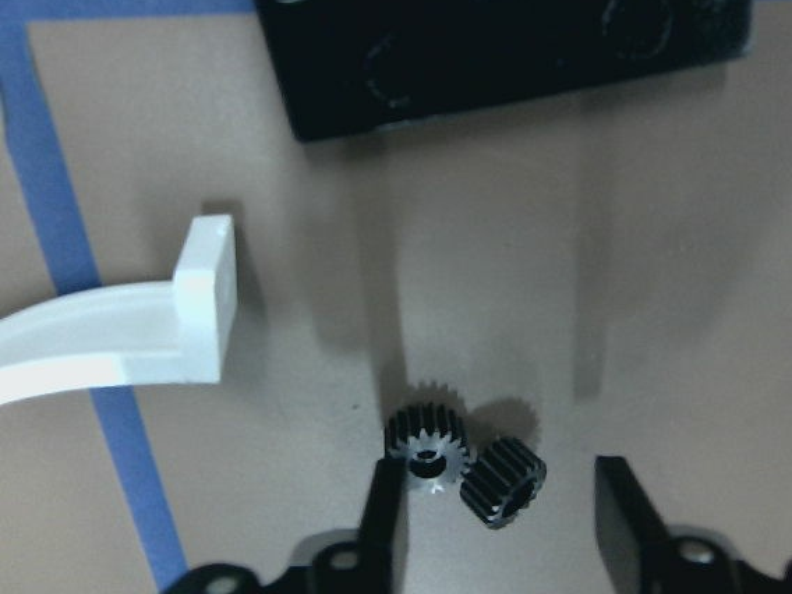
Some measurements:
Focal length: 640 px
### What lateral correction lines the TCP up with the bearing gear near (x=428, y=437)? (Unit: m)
left: 0.018

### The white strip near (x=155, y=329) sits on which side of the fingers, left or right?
left

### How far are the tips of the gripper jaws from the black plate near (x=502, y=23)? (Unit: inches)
4.3

